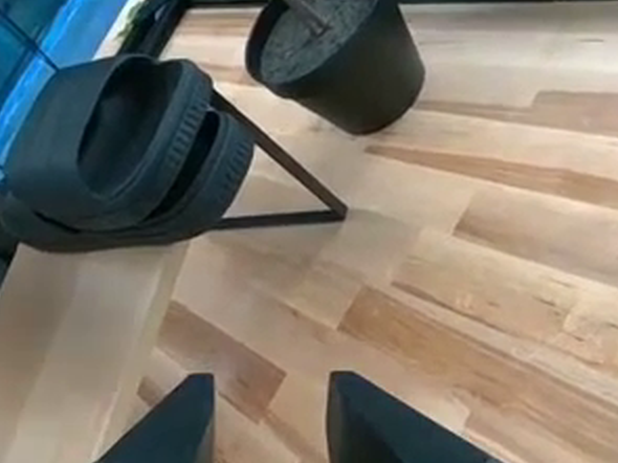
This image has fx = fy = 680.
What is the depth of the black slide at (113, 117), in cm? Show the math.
Actual span ≈ 9.7 cm
Edges: (71, 225), (138, 55)
Apparent span = √((138 − 71)² + (225 − 55)²) = 183 px
Distance from the camera = focal length × actual span / apparent span = 680 × 9.7 / 183 = 36.0 cm
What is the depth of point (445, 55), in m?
0.522
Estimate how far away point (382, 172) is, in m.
0.514
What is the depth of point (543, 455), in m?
0.353
